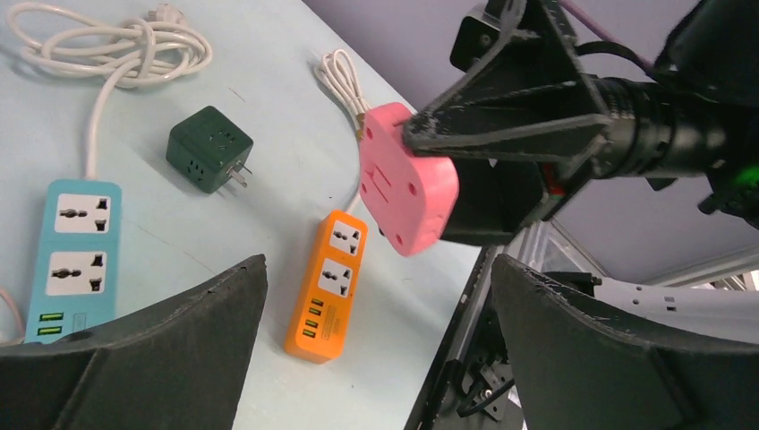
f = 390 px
<question>Suppose the gripper picks items starting from the bottom of the frame and working up. Which of the orange power strip or the pink plug does it pick second?</question>
<answer>the pink plug</answer>
<question>Suppose a depth-based mist overlay is applied to the picture. Which of the orange power strip or the pink plug would be hidden more by the mist?</question>
<answer>the orange power strip</answer>
<question>Starting at the camera, which would the arm touch after the longer straight move, the orange power strip or the pink plug?</question>
<answer>the orange power strip</answer>
